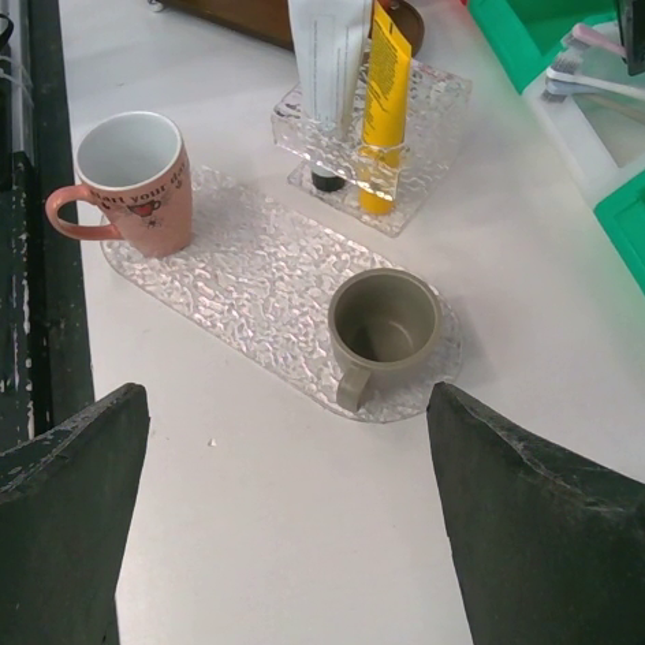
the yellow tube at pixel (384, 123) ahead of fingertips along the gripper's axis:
9.8 in
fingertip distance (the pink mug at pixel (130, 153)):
11.8 in
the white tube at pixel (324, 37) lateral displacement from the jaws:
right: 0.8 in
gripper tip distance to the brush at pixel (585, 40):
16.2 in
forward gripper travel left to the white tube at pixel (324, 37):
10.8 in
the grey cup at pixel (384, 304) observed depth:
14.8 in
